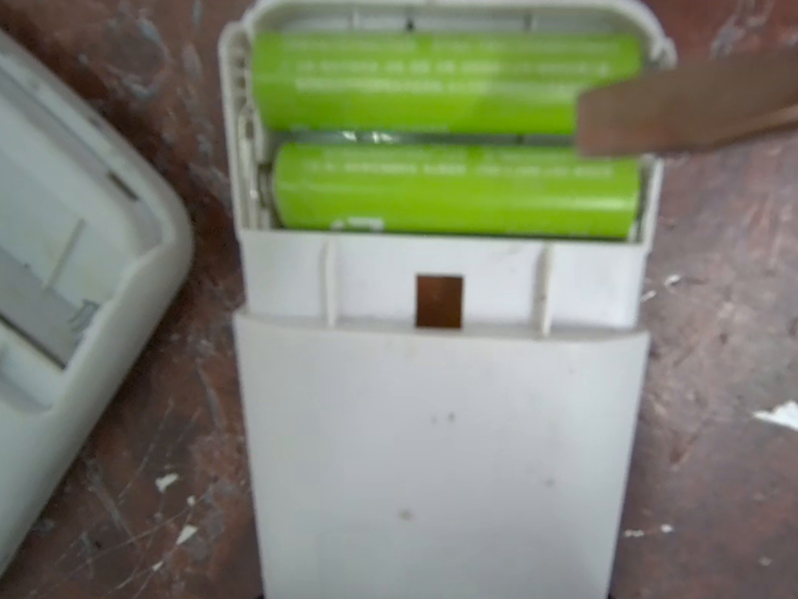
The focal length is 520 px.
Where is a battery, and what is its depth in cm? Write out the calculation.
Position in the image: (543, 191)
Endpoints: (271, 183), (639, 195)
Size in the image = sqrt((639 - 271)^2 + (195 - 183)^2) = 368 px
Actual size ≈ 4.4 cm
Distance from the camera = focal length * actual size / size in the image = 520 * 4.4 / 368 = 6.2 cm
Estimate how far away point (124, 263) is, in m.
0.067
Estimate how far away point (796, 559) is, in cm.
8.8
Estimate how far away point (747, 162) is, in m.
0.069
